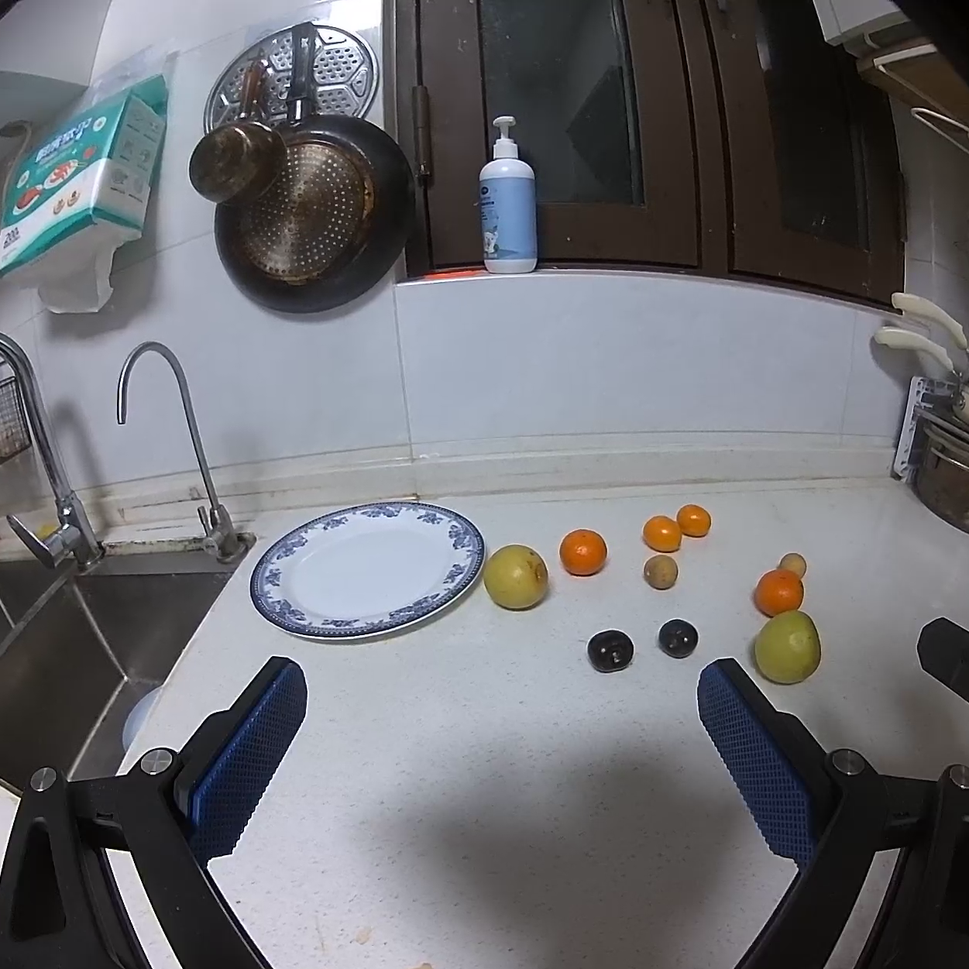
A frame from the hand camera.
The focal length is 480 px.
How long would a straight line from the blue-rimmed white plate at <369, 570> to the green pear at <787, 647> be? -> About 13.5 inches
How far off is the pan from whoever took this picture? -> About 14.4 inches
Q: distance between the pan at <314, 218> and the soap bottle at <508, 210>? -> About 7.7 inches
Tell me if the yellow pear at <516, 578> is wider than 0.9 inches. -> Yes
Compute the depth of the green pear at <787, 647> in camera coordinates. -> About 10.1 inches
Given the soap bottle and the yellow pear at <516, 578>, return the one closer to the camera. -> The yellow pear
